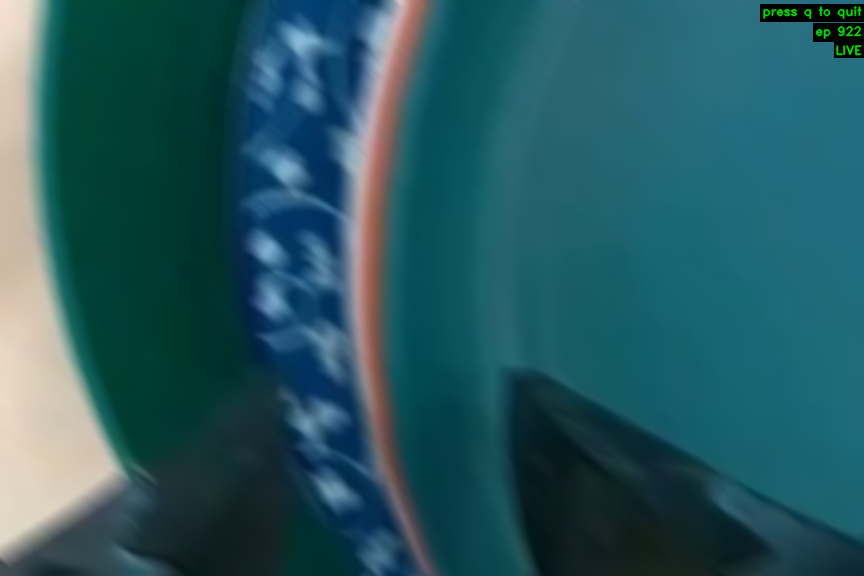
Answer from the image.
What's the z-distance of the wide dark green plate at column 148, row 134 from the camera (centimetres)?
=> 13
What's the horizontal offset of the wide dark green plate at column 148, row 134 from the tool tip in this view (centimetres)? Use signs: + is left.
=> 4
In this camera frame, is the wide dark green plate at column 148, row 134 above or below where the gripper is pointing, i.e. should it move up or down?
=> up
